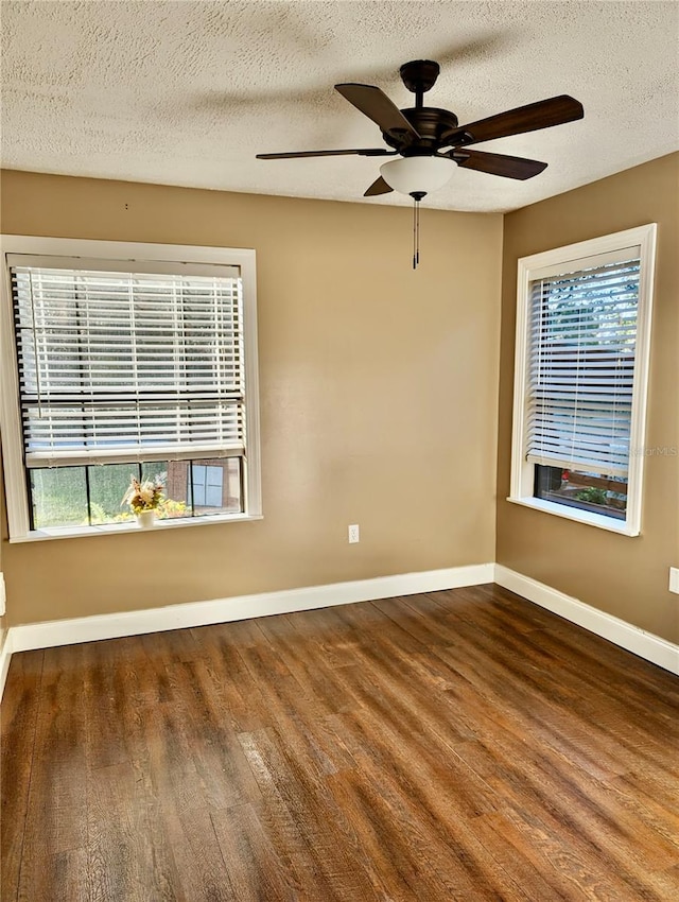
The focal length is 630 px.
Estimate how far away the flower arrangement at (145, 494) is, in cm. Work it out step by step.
Edges: (123, 497), (163, 497)
Physical size ≈ 22.8 cm
Size in the image = 163 - 123 = 40 px
Distance = focal length × physical size / size in the image = 630 × 22.8 / 40 = 359.1 cm
